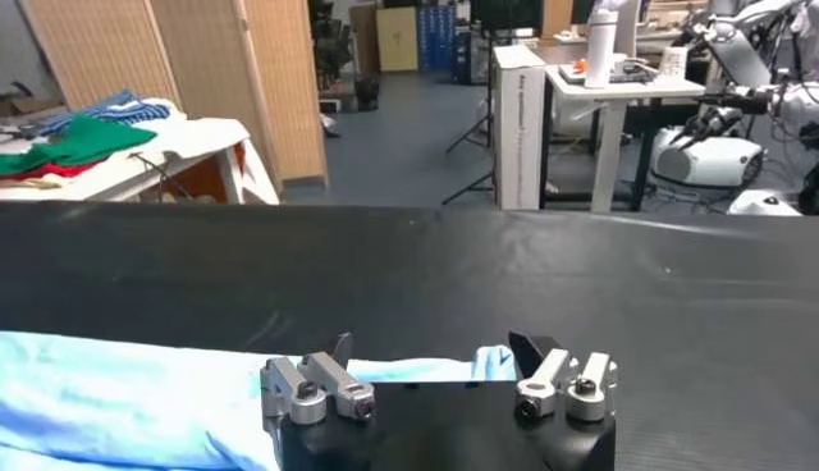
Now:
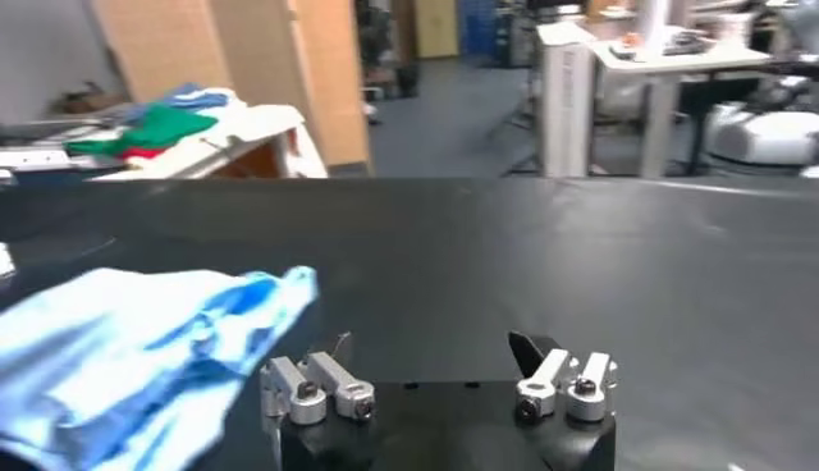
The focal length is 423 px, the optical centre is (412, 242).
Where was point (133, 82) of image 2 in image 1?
[63, 86]
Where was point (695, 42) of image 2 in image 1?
[639, 71]
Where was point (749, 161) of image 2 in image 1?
[689, 183]
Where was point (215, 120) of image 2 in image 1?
[152, 134]
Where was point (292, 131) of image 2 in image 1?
[238, 146]
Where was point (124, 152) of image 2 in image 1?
[38, 169]
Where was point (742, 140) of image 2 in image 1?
[683, 162]
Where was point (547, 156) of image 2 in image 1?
[502, 178]
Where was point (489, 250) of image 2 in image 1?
[433, 293]
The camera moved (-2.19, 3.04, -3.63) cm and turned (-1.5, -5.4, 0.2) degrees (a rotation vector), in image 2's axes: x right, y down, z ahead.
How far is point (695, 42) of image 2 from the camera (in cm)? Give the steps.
Match in image 1: (639, 71)
Lens distortion: small
With the camera's turn undone = (639, 71) rotated by (1.5, 5.4, -0.2) degrees = (696, 47)
Parallax in y = 47 - 42 = 5 px, too small to triangulate
Depth by eye ~ 119.1 cm
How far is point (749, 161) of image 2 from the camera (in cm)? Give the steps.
Match in image 1: (689, 183)
Lens distortion: small
With the camera's turn undone = (689, 183) rotated by (1.5, 5.4, -0.2) degrees = (751, 166)
Parallax in y = 166 - 161 = 5 px, too small to triangulate
Depth by eye ~ 222.3 cm
